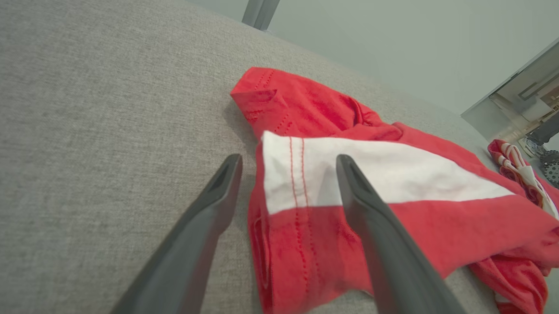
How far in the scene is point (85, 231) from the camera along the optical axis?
9.1 cm

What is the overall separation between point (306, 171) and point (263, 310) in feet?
0.207

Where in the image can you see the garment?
(396,210)

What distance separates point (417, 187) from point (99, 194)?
0.159m

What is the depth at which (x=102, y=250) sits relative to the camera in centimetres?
9.0

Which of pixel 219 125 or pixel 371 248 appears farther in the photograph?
pixel 219 125

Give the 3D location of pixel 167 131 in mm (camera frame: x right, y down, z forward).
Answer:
(-62, -15, 131)

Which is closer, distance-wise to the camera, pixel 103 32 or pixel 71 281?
pixel 71 281

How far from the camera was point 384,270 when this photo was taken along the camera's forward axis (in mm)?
64

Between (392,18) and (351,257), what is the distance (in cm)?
72.1

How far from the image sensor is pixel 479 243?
5.65 inches

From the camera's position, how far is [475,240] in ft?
0.467

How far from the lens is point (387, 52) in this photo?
703mm

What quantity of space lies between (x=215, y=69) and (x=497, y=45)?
3.285 ft

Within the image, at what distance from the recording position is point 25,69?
115 mm

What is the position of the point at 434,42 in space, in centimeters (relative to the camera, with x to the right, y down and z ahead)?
(48.3, -35.7, 69.3)

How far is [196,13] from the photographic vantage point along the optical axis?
235 mm

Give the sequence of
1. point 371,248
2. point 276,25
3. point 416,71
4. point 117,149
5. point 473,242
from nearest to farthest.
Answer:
point 371,248
point 117,149
point 473,242
point 276,25
point 416,71
